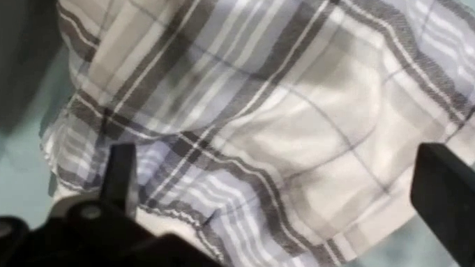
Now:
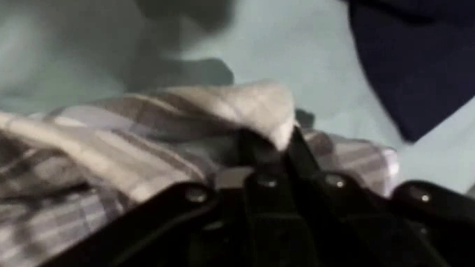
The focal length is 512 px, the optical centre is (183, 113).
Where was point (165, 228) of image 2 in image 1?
on the gripper
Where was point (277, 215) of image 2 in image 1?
on the gripper
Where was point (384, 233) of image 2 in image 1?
on the gripper
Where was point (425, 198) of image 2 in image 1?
on the gripper
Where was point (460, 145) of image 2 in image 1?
out of view
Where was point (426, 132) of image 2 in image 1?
out of view
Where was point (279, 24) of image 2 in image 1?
out of view
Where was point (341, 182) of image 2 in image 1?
on the gripper
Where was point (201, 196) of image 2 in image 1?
on the gripper
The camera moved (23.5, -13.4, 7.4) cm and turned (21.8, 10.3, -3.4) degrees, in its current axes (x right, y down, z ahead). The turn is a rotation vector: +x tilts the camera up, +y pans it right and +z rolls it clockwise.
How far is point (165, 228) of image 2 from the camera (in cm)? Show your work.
Match in image 1: it moves with the camera, so can't triangulate
Depth by eye ≈ 10.8 cm
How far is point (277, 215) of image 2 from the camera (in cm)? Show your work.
Match in image 1: it moves with the camera, so can't triangulate
Depth by eye ≈ 10.6 cm
